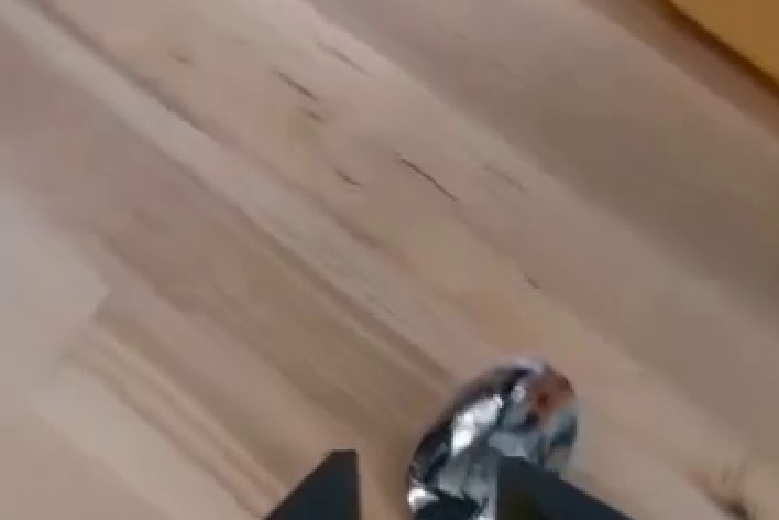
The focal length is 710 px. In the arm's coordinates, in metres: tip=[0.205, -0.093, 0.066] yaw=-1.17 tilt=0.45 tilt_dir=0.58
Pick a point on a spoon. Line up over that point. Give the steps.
Spoon: at (494, 430)
Going straight down, the gripper lands at: (444, 459)
Offset right in the image ~ 0.012 m
Offset up in the image ~ 0.007 m
Image right, in the arm's axes = (cos(yaw), sin(yaw)) = (cos(-1.17), sin(-1.17)) = (0.390, -0.921)
Image up, in the arm's axes = (-sin(yaw), cos(yaw)) = (0.921, 0.390)
Move = offset right * image right + offset up * image up = 0.012 * (0.390, -0.921) + 0.007 * (0.921, 0.390) = (0.011, -0.008) m
Goal = tip + move = (0.205, -0.093) + (0.011, -0.008) = (0.216, -0.101) m
Distance to move = sqrt(0.011**2 + (-0.008)**2) = 0.014 m
Lined up already (within 0.02 m)? 0.014 < 0.02, so yes
